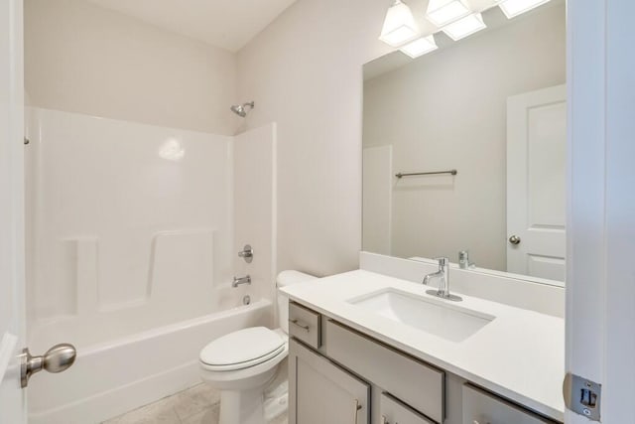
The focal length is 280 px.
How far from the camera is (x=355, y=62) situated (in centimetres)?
159

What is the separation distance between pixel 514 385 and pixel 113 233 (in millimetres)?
2458

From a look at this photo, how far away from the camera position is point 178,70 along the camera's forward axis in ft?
7.97

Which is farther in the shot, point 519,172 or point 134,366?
point 134,366

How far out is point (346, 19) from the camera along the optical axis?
5.36 ft

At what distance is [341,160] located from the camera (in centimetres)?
169

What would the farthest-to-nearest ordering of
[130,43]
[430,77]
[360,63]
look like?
[130,43] → [360,63] → [430,77]

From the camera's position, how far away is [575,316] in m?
0.37

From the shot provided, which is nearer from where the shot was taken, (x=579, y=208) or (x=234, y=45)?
(x=579, y=208)

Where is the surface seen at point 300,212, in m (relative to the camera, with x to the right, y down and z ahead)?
(-0.12, 0.01, 1.98)

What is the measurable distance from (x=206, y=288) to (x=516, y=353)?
2310 millimetres

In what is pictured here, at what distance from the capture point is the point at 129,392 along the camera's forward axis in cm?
163

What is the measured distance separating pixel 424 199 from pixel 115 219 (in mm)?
2159

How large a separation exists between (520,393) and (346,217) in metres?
1.16

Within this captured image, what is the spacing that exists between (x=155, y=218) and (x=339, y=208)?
1562mm

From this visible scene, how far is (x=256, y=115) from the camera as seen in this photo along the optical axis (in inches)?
96.0

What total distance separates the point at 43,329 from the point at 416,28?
2.78 m

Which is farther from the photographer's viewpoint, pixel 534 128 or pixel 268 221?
pixel 268 221

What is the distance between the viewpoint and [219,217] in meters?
2.64

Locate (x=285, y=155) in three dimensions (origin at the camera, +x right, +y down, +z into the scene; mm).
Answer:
(-239, -418, 2100)

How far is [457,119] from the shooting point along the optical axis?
1245 mm

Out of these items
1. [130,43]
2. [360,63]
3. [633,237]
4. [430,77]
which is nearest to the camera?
[633,237]

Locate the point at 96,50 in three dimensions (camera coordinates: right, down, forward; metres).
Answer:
(-1.61, -1.18, 2.07)
